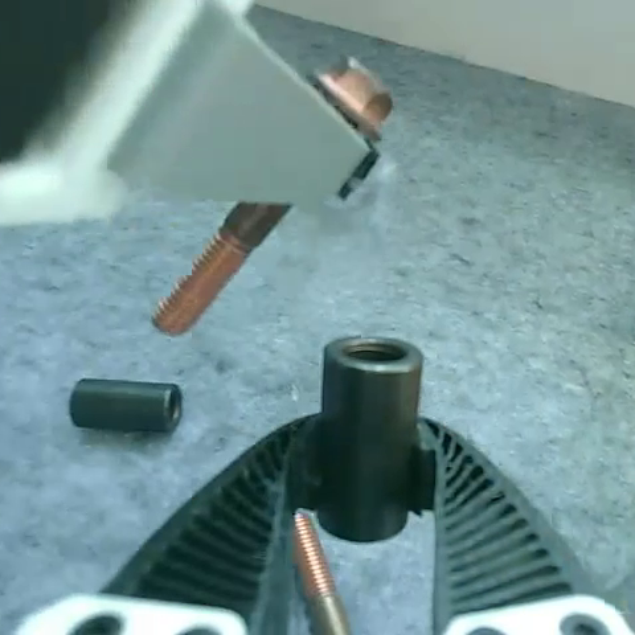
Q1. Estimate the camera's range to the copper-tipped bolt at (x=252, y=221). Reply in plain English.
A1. Around 129 mm.

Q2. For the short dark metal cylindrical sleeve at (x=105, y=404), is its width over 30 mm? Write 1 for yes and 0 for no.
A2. 0

